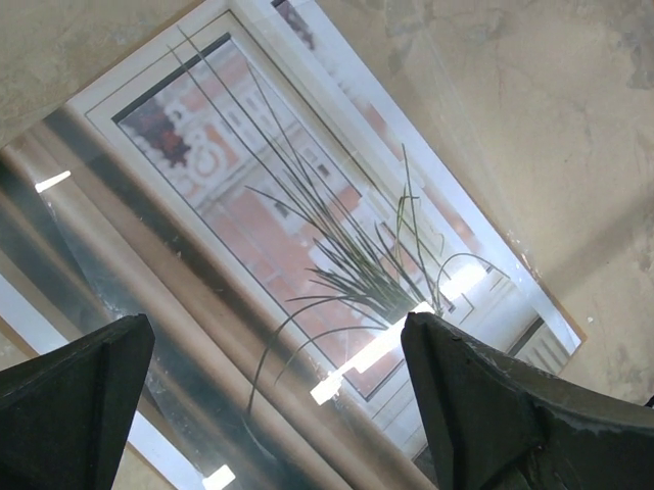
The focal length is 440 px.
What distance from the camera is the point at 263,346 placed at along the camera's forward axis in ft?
0.99

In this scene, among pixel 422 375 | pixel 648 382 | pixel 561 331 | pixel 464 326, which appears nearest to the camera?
pixel 422 375

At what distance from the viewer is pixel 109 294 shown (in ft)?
0.90

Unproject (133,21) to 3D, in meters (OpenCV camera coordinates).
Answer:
(-0.131, -0.150, 0.288)

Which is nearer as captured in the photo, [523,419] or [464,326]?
[523,419]

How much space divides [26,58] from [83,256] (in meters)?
0.13

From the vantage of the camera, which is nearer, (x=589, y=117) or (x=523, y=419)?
(x=523, y=419)

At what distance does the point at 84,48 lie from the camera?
278 mm

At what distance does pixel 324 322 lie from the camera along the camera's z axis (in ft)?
1.03

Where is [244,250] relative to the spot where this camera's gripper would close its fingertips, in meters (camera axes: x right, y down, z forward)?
(-0.041, -0.022, 0.153)

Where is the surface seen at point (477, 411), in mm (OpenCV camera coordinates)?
(33, 37, 99)

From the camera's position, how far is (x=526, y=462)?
0.256 feet

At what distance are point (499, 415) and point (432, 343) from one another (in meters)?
0.04

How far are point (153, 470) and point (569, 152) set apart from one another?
1.349 ft

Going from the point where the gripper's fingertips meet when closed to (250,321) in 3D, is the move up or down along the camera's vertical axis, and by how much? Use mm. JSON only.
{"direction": "down", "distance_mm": 26}

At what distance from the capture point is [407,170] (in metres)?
0.34

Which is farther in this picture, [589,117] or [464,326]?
[589,117]

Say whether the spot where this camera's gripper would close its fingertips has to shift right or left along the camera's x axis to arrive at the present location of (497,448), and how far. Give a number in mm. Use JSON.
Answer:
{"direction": "right", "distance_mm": 50}

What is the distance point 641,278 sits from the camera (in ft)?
1.34

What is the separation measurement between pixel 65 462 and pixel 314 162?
0.26m

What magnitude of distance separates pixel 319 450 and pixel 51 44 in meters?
0.33

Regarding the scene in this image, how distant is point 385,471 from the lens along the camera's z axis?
1.065 feet

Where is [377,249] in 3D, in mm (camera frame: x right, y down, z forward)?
(37, 4, 330)

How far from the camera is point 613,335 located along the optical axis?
397 mm

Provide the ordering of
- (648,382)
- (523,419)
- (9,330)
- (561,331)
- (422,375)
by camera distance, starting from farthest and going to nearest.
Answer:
(648,382) → (561,331) → (9,330) → (422,375) → (523,419)

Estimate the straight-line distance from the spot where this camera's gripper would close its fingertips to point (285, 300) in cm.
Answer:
16.1

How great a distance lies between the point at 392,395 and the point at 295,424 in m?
0.08
